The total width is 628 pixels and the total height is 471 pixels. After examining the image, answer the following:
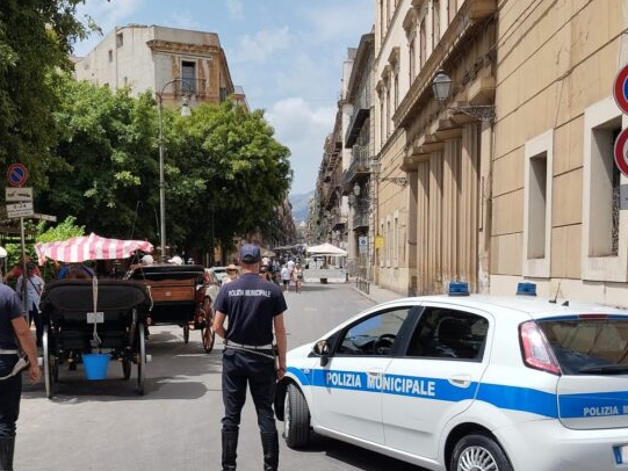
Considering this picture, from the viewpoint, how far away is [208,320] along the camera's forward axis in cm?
1465

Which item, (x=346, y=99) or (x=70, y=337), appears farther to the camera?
(x=346, y=99)

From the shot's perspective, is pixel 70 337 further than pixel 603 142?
No

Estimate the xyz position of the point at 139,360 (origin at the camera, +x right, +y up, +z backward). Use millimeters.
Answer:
(-2305, -1652, -9615)

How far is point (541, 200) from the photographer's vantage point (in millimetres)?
15402

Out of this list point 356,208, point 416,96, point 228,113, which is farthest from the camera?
point 356,208

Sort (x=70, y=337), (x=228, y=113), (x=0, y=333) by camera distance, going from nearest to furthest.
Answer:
1. (x=0, y=333)
2. (x=70, y=337)
3. (x=228, y=113)

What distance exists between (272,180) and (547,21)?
2674 cm

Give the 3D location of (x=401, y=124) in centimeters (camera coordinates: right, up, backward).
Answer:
(380, 484, -3217)

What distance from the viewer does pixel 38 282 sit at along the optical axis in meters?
14.8

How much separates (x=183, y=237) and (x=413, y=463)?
3265 cm

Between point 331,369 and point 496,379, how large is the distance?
6.21ft

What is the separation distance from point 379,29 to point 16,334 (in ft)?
135

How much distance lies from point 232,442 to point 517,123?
1259 centimetres

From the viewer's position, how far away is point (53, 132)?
14.0 meters

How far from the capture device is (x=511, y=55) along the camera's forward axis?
55.2 ft

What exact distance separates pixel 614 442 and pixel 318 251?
49.0 meters

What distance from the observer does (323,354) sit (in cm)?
652

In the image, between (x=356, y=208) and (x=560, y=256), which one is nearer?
(x=560, y=256)

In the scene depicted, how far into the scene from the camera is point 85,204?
31.3m

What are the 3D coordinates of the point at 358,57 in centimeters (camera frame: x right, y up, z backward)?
(344, 1396, -5764)

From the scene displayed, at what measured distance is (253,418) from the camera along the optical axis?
8.32 meters

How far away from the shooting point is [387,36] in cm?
3997
